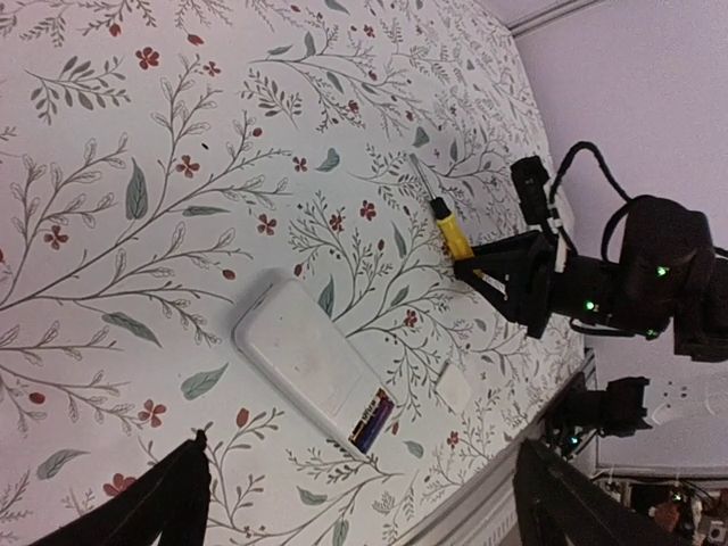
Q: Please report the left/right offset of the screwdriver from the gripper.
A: 0.078 m right
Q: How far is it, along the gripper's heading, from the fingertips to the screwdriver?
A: about 0.278 m
